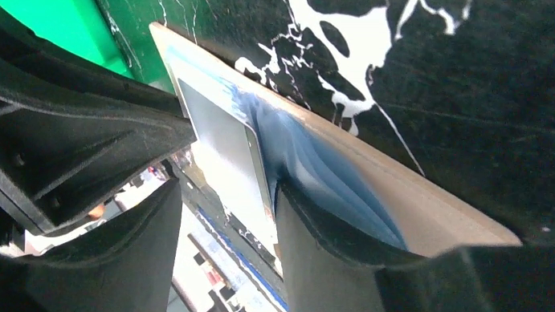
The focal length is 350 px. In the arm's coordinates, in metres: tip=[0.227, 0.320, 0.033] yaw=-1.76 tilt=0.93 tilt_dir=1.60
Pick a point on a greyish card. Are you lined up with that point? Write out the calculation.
Greyish card: at (220, 135)
Going straight down, the gripper lands at: (246, 168)
Error right in the picture ≈ -0.019 m
Error up in the picture ≈ 0.003 m
Picture right, in the arm's axes = (cos(yaw), sin(yaw)) = (cos(-1.76), sin(-1.76)) = (-0.188, -0.982)
Picture up, in the arm's axes = (-sin(yaw), cos(yaw)) = (0.982, -0.188)
Move = error right × picture right + error up × picture up = -0.019 × (-0.188, -0.982) + 0.003 × (0.982, -0.188) = (0.007, 0.018) m
Goal = tip + move = (0.227, 0.320) + (0.007, 0.018) = (0.234, 0.338) m
Distance to move = √(0.007² + 0.018²) = 0.019 m
Lined up (within 0.02 m)? 0.019 < 0.02, so yes
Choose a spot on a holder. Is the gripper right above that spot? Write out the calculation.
Holder: at (437, 215)
Going straight down, the gripper lands at: (246, 168)
Error right in the picture ≈ 0.057 m
Error up in the picture ≈ 0.060 m (measured in the arm's xy plane; from this camera angle, the point appears below the landing spot)
Picture right, in the arm's axes = (cos(yaw), sin(yaw)) = (cos(-1.76), sin(-1.76)) = (-0.188, -0.982)
Picture up, in the arm's axes = (-sin(yaw), cos(yaw)) = (0.982, -0.188)
Move = error right × picture right + error up × picture up = 0.057 × (-0.188, -0.982) + 0.060 × (0.982, -0.188) = (0.048, -0.067) m
Goal = tip + move = (0.227, 0.320) + (0.048, -0.067) = (0.275, 0.253) m
Distance to move = √(0.048² + (-0.067)²) = 0.082 m
Lined up (within 0.02 m)? 0.082 ≥ 0.02, so no
